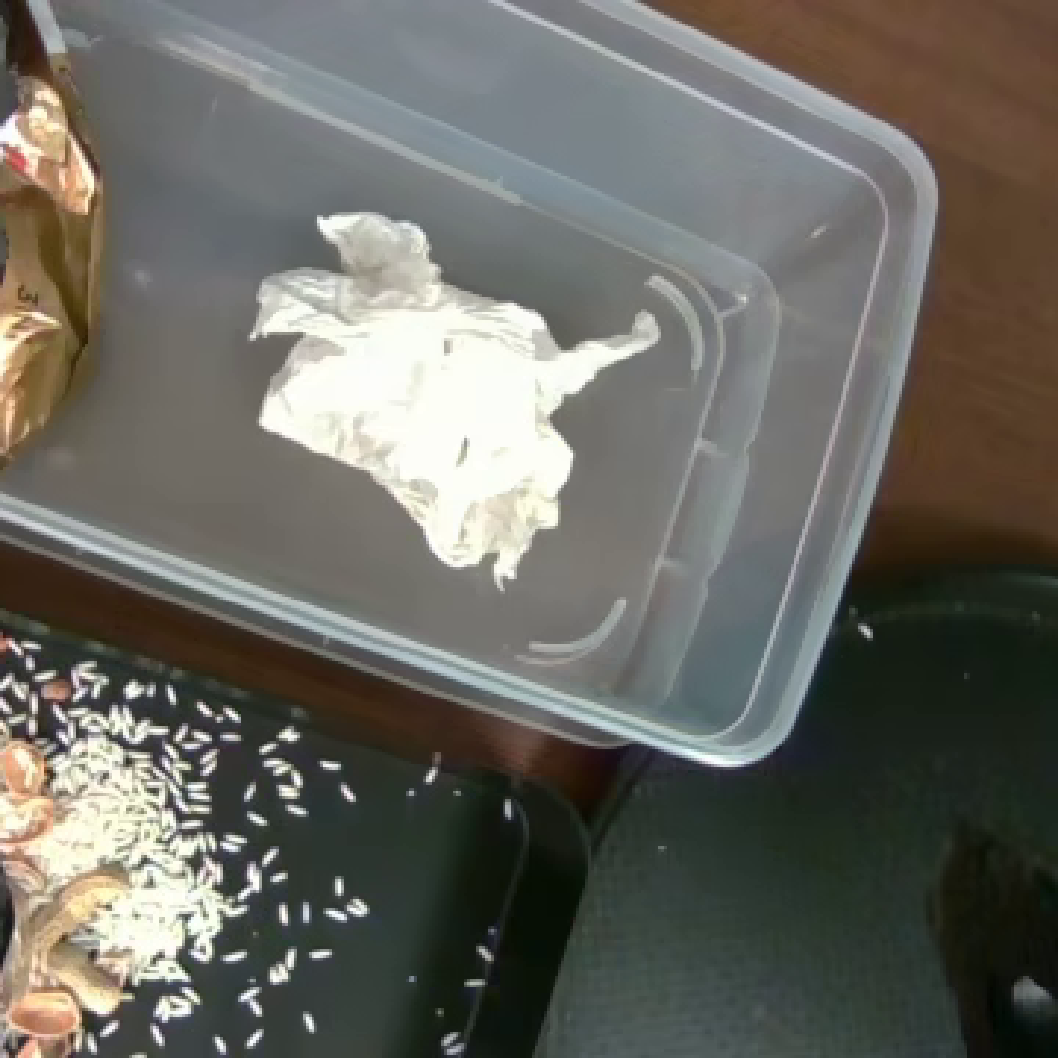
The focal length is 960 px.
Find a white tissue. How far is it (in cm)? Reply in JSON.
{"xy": [421, 386], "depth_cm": 29.7}
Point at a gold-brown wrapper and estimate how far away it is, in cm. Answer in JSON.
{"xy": [27, 351], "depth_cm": 28.9}
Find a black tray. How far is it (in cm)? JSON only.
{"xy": [459, 850], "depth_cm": 32.7}
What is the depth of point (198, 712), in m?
0.317
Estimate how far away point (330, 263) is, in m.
0.342
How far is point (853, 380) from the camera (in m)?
0.272
